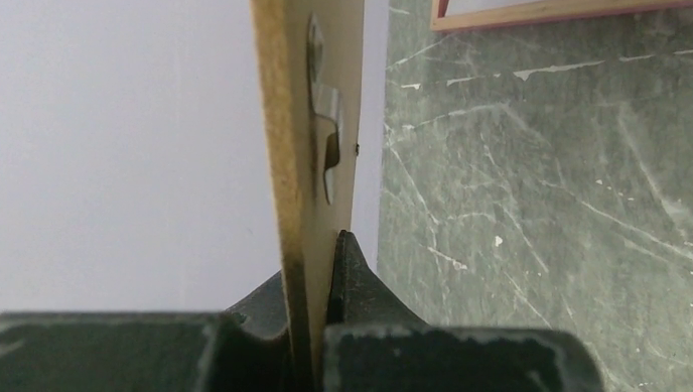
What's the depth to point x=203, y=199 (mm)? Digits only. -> 602
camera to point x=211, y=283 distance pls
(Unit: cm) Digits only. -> 62.6
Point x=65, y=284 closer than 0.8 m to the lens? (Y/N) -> Y
